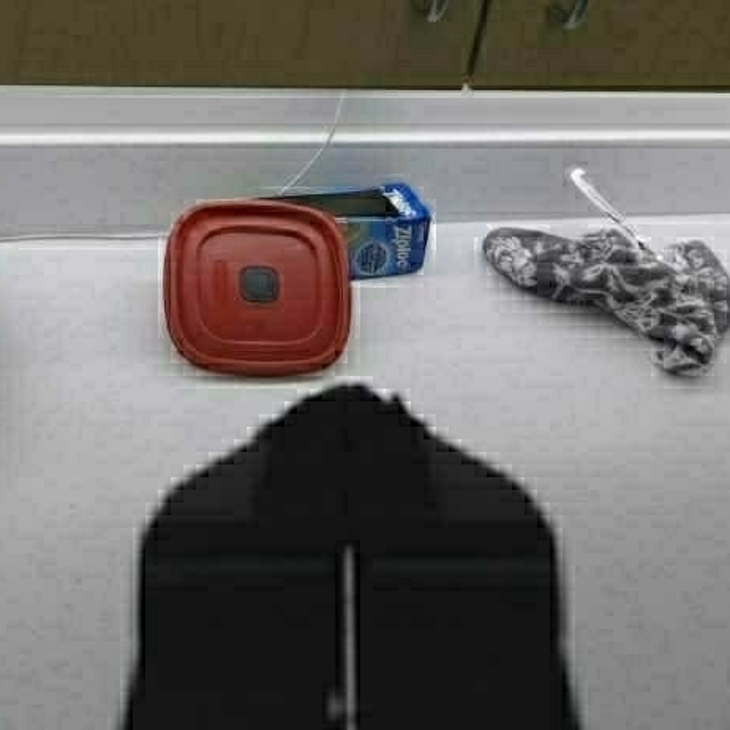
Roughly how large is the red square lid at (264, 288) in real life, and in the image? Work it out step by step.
True size ≈ 13.6 cm
Edges: (165, 288), (348, 288)
Apparent size = 348 - 165 = 183 px
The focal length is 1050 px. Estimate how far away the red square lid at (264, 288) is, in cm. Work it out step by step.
Distance = focal length * true size / apparent size = 1050 * 13.6 / 183 = 78.0 cm
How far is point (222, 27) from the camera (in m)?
0.47
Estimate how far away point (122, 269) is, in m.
0.83
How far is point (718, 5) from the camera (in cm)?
53.4
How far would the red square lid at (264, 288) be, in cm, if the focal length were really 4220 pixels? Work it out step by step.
Distance = focal length * true size / apparent size = 4220 * 13.6 / 183 = 313.6 cm
